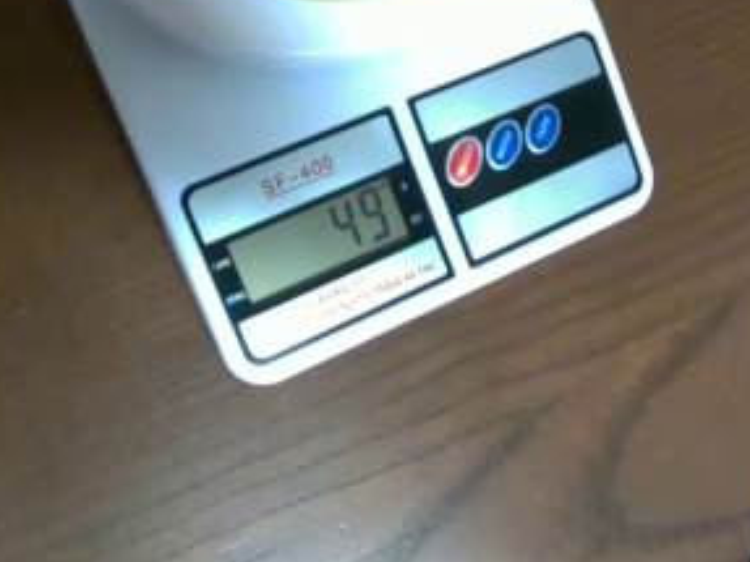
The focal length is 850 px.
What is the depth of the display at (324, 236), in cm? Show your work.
True span ≈ 5.1 cm
Endpoints: (239, 272), (398, 205)
Apparent span = √((398 - 239)² + (272 - 205)²) = 173 px
Distance = focal length · true span / apparent span = 850 · 5.1 / 173 = 25.1 cm
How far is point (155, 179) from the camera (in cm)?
23.7
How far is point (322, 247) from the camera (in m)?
0.249
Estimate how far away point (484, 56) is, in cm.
26.3
